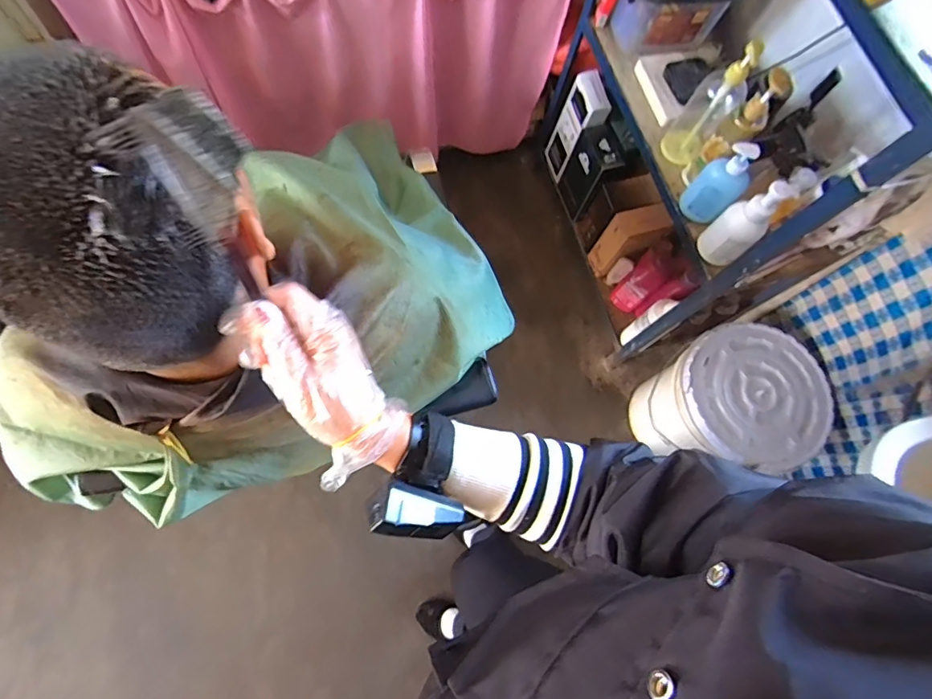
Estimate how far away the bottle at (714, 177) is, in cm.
95.7
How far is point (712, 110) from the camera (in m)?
0.939
